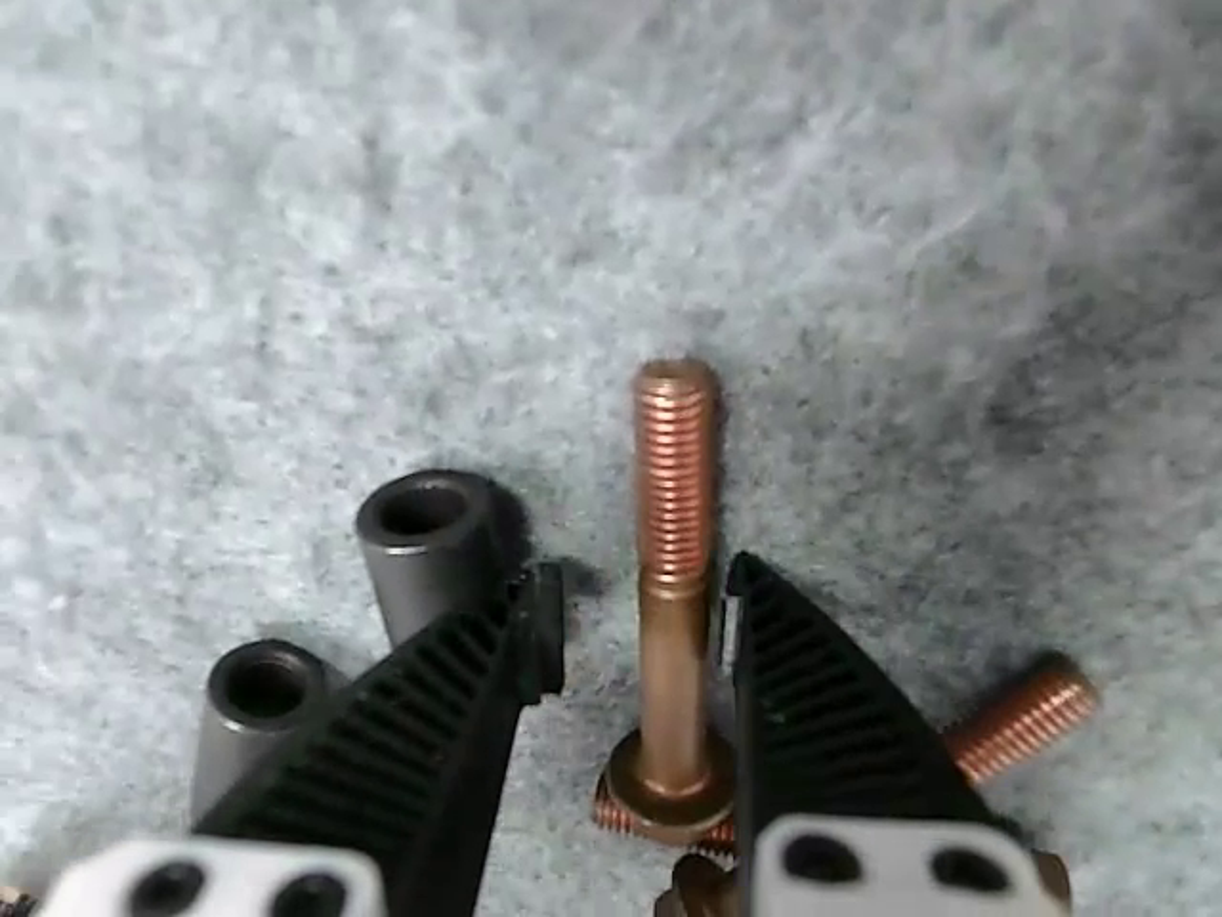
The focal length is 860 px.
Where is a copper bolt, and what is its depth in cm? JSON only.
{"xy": [673, 554], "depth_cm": 11.6}
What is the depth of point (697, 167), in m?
0.092
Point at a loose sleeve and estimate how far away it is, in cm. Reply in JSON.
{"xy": [430, 545], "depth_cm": 11.2}
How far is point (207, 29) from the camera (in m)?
0.090
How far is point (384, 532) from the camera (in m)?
0.114
